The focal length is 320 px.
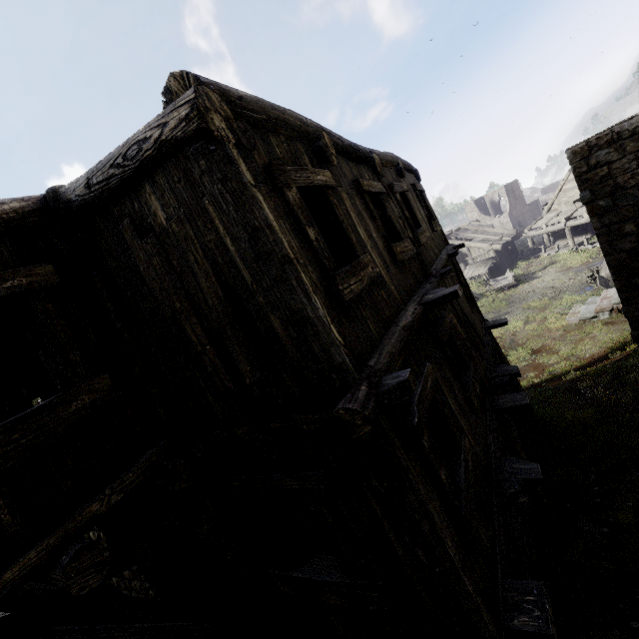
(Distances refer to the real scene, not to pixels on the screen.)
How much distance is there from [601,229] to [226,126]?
350 inches

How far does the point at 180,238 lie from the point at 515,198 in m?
58.9

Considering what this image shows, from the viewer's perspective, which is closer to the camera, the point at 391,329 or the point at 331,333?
the point at 331,333

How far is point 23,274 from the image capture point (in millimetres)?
3020

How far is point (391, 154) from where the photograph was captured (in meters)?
7.70

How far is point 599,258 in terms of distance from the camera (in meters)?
23.6

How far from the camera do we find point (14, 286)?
293cm

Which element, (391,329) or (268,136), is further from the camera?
(391,329)

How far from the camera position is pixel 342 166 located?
481 centimetres

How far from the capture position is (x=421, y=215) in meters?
8.30

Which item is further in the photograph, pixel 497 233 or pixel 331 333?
pixel 497 233

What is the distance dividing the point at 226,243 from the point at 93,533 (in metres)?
6.27

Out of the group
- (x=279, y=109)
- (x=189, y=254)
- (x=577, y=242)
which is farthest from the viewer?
(x=577, y=242)

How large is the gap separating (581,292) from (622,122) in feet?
53.5

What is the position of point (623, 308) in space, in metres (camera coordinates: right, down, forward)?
(7.43, -0.28, 7.81)

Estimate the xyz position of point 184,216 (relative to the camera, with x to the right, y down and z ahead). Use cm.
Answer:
(-116, -89, 274)

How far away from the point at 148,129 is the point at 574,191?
36830 millimetres

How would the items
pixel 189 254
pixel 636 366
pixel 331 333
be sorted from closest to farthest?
pixel 331 333, pixel 189 254, pixel 636 366

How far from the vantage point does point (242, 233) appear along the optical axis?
2.50 metres

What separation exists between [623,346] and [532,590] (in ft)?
45.0

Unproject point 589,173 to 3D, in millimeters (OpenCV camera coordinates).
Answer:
(6112, -3310, 7230)

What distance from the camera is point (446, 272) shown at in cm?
661

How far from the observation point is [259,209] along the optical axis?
2.51 metres
